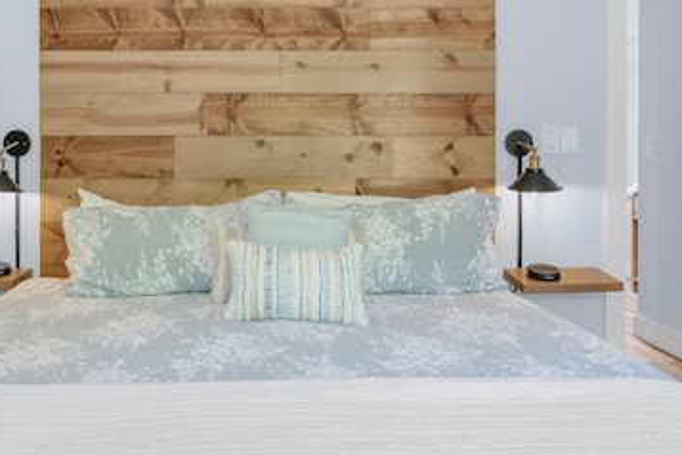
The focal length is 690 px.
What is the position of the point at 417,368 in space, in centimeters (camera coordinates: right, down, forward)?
(17, 33, 168)

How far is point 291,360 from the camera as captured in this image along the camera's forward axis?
1709mm

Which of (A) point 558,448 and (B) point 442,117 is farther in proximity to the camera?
(B) point 442,117

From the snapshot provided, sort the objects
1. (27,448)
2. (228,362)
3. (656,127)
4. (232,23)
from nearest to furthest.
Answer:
1. (27,448)
2. (228,362)
3. (232,23)
4. (656,127)

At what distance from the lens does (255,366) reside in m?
1.66

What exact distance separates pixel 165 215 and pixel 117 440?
1327 millimetres

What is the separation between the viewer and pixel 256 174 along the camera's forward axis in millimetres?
2914

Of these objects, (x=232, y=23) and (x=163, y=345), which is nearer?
(x=163, y=345)

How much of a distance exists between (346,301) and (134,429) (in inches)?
36.4

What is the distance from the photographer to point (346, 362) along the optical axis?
1.71 m

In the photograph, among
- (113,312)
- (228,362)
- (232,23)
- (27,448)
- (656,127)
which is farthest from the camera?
(656,127)

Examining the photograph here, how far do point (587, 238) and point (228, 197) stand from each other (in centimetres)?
155

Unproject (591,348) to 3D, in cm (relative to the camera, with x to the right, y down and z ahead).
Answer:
(63, 30, 187)

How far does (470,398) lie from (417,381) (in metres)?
0.12

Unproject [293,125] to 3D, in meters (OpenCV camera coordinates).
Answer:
(-0.21, -0.44, 2.91)

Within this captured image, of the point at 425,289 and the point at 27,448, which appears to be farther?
the point at 425,289

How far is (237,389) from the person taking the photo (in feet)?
4.66

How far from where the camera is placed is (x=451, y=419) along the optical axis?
1.31 m

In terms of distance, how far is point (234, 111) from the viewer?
2.88m

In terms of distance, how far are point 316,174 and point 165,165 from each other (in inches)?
25.4

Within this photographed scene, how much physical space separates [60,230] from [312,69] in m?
1.28

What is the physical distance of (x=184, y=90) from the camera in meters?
2.85

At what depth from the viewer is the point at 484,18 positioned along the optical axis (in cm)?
294
